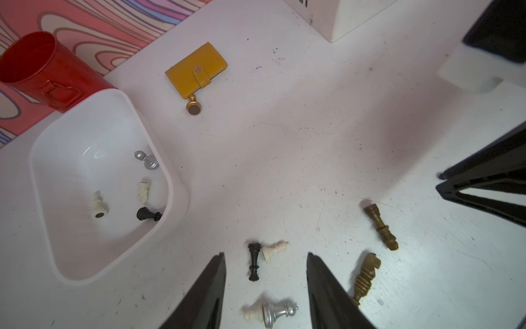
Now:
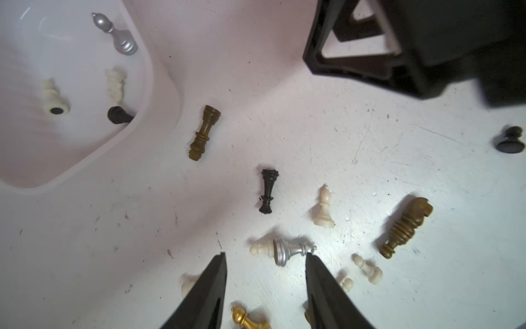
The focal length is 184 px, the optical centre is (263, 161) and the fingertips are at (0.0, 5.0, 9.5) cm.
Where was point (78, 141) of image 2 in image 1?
[112, 236]
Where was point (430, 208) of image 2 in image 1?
[378, 261]
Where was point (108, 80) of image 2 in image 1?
[139, 189]
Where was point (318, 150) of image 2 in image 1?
[290, 223]
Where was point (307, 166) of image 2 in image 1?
[283, 237]
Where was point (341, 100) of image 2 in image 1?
[301, 184]
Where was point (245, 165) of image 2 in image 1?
[236, 241]
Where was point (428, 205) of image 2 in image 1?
[376, 259]
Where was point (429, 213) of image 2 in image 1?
[379, 265]
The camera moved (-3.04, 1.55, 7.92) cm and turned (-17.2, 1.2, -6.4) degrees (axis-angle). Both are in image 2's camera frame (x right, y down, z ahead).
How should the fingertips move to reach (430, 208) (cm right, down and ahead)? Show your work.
Same point in image 1: (378, 261)
Lens distortion: small
Corrected for the turn = (378, 261) rotated by (17.2, -1.2, 6.4) degrees = (353, 207)
Shift in x = 353 - 430 = -77 px
Pixels from centre = 353 - 263 = 90 px
Depth = (focal length * move right - pixels from centre * move ahead) / shift = (184 * (-3.04) - 90 * 7.92) / (-77) = (-559.36 - 712.8) / (-77) = -1272.16 / (-77) = 16.5 cm
Right of the camera ≈ 15.0 cm
Down from the camera ≈ 4.0 cm
From the fingertips = (right, down, depth) - fingertips = (15.0, 4.0, 16.5) - (0.0, 5.0, 9.5) = (15.0, -1.0, 7.0) cm
Is that point where the fingertips would close? no
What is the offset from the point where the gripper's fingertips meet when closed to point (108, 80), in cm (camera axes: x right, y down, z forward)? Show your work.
Same point in image 1: (139, 189)
Lens distortion: small, but non-square pixels can throw off triangulation
Depth ≈ 20.5 cm
Right of the camera ≈ -17.4 cm
Down from the camera ≈ -8.5 cm
From the fingertips = (right, down, depth) - fingertips = (-17.4, -8.5, 20.5) - (0.0, 5.0, 9.5) = (-17.4, -13.5, 11.0) cm
Is that point where the fingertips would close? no
